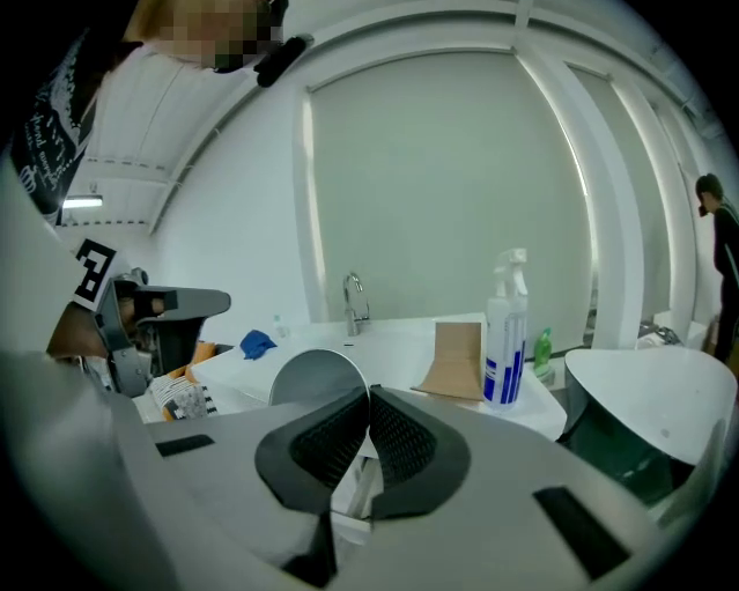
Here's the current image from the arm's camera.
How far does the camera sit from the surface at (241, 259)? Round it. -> 100 cm from the camera.
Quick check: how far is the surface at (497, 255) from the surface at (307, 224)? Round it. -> Somewhere around 98 cm.
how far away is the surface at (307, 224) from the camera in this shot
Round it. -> Close to 89 cm.
